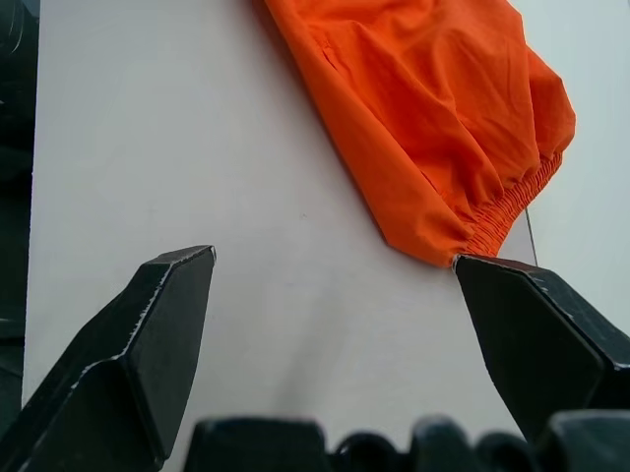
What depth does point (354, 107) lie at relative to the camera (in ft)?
0.682

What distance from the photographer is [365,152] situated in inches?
8.28

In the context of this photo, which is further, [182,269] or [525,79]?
[525,79]

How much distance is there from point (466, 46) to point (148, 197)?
0.204 m

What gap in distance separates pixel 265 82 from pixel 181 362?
0.606 feet

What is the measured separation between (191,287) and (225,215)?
107mm

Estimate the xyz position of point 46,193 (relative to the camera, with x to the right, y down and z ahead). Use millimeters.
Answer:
(-108, -17, 157)

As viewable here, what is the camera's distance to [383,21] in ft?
0.839

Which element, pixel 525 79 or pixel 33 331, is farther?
pixel 525 79

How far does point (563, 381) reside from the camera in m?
0.062

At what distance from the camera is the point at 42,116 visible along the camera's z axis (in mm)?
166

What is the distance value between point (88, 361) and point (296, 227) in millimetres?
152

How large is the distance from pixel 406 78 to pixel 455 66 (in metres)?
0.035

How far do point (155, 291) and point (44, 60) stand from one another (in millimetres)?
168

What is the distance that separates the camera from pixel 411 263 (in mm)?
233

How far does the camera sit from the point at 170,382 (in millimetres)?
69

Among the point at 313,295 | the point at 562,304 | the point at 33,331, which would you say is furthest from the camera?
the point at 313,295

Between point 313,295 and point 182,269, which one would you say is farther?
point 313,295

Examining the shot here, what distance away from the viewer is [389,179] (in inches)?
8.16

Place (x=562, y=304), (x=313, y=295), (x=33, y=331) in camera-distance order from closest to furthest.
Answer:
1. (x=562, y=304)
2. (x=33, y=331)
3. (x=313, y=295)

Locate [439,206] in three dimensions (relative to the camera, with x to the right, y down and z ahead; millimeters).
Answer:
(69, -15, 206)

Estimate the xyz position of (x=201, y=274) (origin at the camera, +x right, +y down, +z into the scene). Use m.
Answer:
(-0.025, 0.010, 0.091)

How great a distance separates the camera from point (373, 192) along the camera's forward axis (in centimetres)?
21.3
